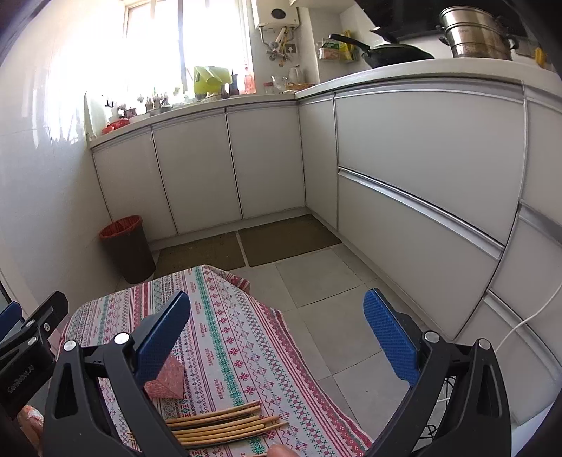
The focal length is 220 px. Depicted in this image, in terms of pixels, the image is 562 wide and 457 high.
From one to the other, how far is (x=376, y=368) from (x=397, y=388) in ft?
0.313

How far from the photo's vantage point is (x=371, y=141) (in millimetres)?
618

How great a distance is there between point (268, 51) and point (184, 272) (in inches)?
65.73

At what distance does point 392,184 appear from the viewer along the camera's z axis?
0.587 metres

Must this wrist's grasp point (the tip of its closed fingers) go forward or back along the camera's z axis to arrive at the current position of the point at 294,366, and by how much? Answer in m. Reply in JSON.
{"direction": "forward", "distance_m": 0.187}

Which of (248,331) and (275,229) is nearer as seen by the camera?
(248,331)

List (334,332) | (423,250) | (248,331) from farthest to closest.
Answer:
(334,332)
(423,250)
(248,331)

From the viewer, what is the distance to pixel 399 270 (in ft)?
2.106

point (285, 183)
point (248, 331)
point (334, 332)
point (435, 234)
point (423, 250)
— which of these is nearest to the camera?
point (248, 331)

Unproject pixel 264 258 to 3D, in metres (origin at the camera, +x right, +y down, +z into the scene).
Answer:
(-0.063, 0.128, 1.056)

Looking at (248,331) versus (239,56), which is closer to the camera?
(248,331)

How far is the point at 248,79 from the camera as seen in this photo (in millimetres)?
1374

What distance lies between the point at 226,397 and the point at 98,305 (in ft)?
1.562

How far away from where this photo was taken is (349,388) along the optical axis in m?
0.455

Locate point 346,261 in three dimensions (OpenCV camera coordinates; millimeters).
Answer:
(318, 134, 963)

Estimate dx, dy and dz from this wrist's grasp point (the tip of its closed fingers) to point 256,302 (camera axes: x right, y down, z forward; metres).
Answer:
(-0.048, 0.120, 0.339)

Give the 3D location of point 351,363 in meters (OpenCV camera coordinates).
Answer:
(0.219, 0.387, 0.526)

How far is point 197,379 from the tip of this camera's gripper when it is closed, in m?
0.309

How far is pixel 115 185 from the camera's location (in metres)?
0.939

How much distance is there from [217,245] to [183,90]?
1.260 m

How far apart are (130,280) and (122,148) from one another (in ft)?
2.303

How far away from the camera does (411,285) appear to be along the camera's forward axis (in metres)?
0.590

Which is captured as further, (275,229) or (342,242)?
(275,229)

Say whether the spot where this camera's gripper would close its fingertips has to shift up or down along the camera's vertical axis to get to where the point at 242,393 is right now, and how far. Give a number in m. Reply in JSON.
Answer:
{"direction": "down", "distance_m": 0.222}

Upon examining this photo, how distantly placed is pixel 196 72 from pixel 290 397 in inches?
62.56

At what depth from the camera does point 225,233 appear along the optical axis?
1.302 metres

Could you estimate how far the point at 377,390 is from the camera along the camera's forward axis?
42.8 cm
